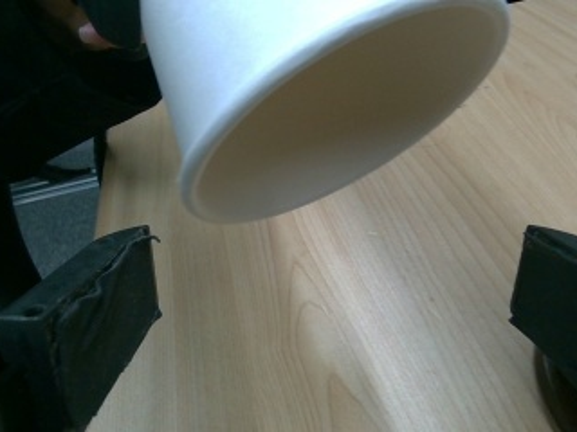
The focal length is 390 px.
Compute the norm of the vector from the spot at <8, 67> to the spot at <451, 211>. Answer in cm.
=> 29 cm
The spot at <491, 105> is how far from the camera (cm)?
=> 32 cm
How far is the spot at <8, 67> from where the picture was taken (cm)?
=> 24 cm
Would the spot at <323, 348> be more than 30 cm from the camera in this shot? Write 1 for yes and 0 for no.
=> 0
How far does the spot at <6, 123> lie from the point of view of this shot (cm)?
=> 27 cm
i need the depth for the spot at <372, 348>
Answer in cm.
=> 20 cm
Could you work out the distance between the spot at <323, 348> and the spot at <491, 105> (cm)?
=> 25 cm
